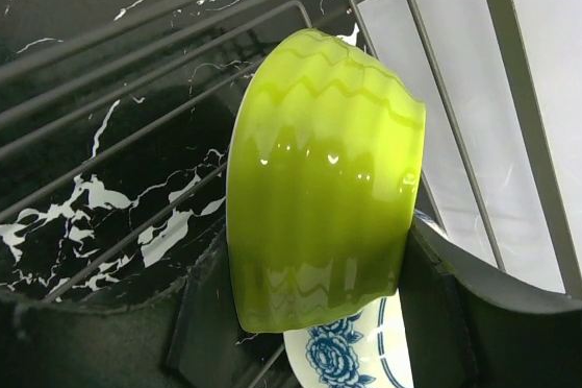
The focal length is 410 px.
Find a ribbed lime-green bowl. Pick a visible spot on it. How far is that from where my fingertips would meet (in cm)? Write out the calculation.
Where the fingertips would meet: pixel (320, 218), depth ≈ 14.9 cm
Ribbed lime-green bowl: pixel (322, 171), depth ≈ 10.4 cm
Forward = object depth − fingertip depth = 10.4 − 14.9 = -4.5 cm
Right of the fingertips ≈ 0.1 cm
Down from the fingertips ≈ -1.8 cm
Distance = √(forward² + right² + down²) = √((-4.5)² + 0.1² + (-1.8)²) = 4.8 cm
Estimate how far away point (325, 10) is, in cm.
25.0
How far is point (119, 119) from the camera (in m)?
0.170
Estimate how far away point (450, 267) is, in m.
0.090
